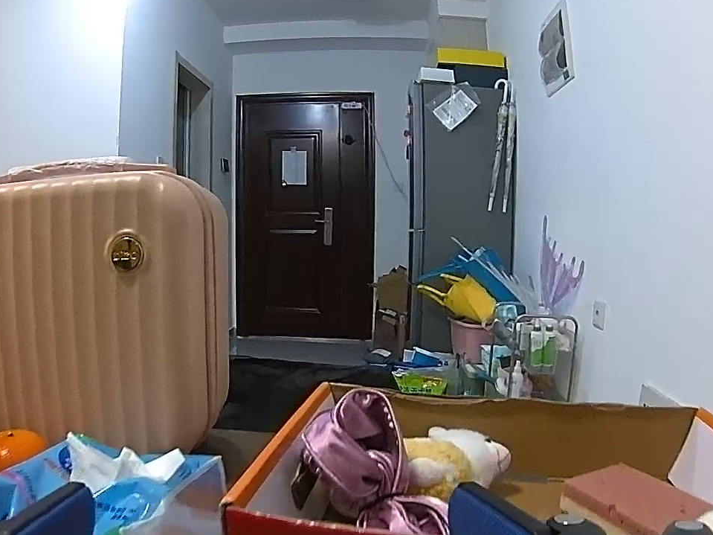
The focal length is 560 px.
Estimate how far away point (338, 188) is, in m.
4.466
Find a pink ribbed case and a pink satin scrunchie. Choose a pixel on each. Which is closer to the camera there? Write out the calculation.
Pink ribbed case: at (17, 321), depth ≈ 40.2 cm
Pink satin scrunchie: at (352, 446), depth ≈ 29.4 cm
Depths: 29.4 < 40.2
Closer: pink satin scrunchie
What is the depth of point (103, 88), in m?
2.436
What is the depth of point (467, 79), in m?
2.658
